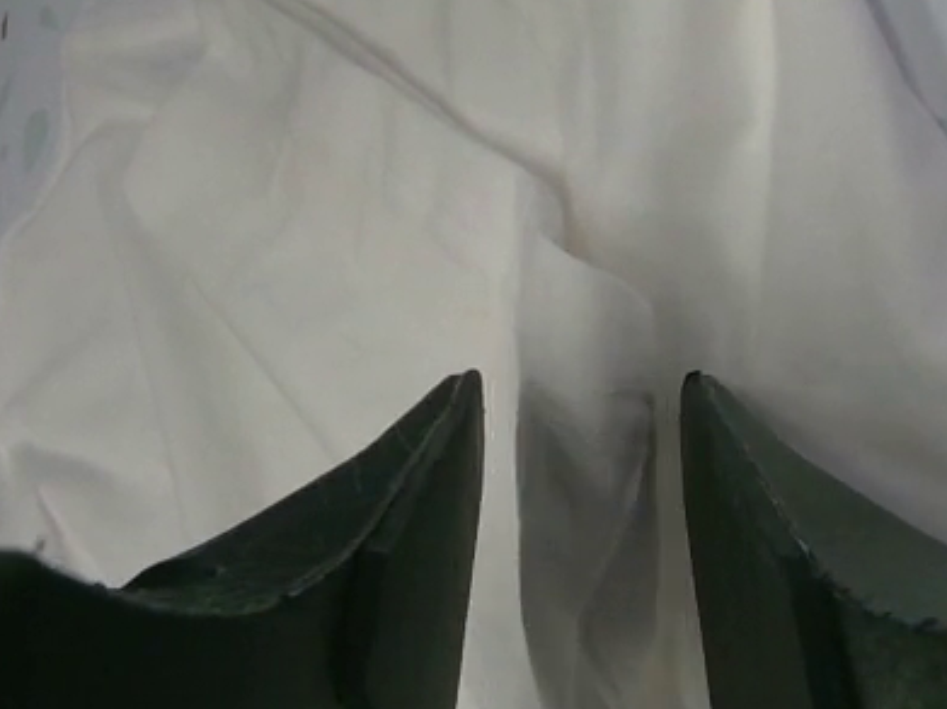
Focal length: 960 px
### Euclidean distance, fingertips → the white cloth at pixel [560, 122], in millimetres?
Approximately 49 millimetres

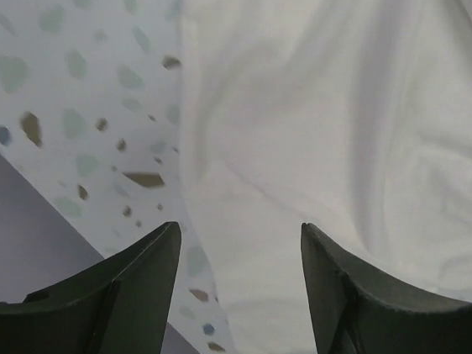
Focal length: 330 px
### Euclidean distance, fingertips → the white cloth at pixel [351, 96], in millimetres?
Approximately 129 millimetres

